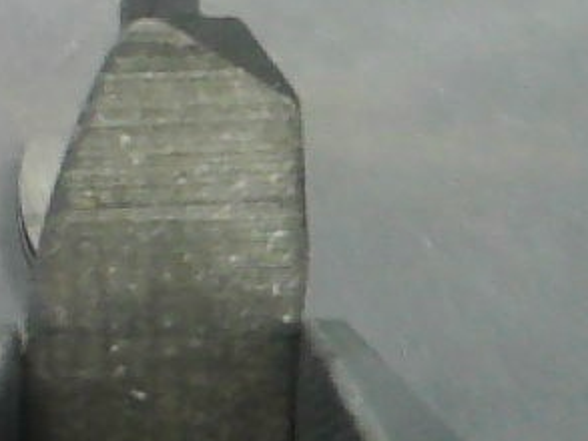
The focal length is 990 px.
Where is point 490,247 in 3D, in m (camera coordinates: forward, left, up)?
(0.453, -0.085, -0.011)

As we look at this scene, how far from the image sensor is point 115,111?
0.128 meters

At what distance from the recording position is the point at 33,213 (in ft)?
1.364

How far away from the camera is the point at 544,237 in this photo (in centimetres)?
46.1

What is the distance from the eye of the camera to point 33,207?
0.417 meters

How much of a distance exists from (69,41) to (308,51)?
130 millimetres

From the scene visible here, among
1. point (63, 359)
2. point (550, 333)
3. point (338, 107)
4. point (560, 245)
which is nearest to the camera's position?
point (63, 359)

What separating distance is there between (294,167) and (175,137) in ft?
0.052

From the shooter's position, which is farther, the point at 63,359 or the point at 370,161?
the point at 370,161

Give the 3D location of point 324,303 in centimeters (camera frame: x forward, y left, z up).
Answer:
(41.8, -1.2, -3.4)

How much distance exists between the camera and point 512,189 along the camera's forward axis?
48.0 centimetres

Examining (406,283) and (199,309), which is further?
(406,283)

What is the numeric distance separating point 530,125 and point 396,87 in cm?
6.8

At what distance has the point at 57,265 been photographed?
0.121m

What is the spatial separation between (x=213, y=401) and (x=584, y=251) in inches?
14.28

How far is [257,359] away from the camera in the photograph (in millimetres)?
122

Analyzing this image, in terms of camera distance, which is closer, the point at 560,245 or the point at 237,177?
the point at 237,177

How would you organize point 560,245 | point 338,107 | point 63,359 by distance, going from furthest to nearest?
point 338,107, point 560,245, point 63,359

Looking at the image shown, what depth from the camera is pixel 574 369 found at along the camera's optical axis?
1.354 feet

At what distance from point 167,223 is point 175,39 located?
0.026 m

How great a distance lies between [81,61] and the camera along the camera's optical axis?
51.2 centimetres

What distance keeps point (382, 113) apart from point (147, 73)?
15.12 inches

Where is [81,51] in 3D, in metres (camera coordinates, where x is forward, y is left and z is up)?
(0.518, 0.113, 0.091)
